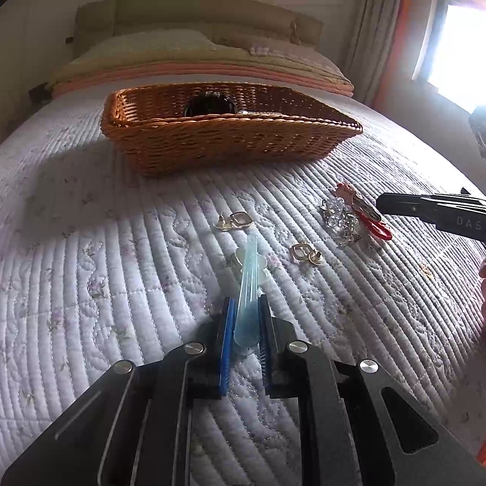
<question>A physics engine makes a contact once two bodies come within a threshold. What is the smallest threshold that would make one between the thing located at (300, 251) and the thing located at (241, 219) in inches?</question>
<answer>1.3 inches</answer>
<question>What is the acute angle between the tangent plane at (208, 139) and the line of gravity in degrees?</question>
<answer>34°</answer>
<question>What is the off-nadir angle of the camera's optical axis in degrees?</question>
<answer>43°</answer>
